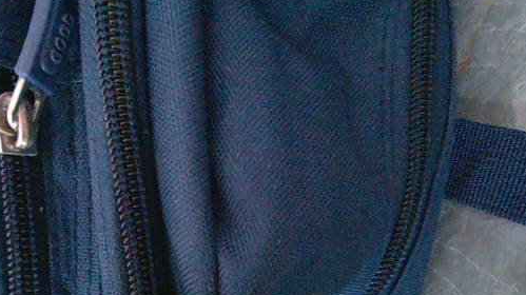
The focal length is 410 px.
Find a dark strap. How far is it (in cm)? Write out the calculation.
Location: (506, 171)
Edge pixels: (500, 216), (516, 130)
Apparent size = √((516 - 500)² + (216 - 130)²) = 87 px
True size ≈ 2.4 cm
Depth = focal length × true size / apparent size = 410 × 2.4 / 87 = 11.3 cm
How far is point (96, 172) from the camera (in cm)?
8.7
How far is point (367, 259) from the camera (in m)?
0.112
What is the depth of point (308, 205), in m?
0.095
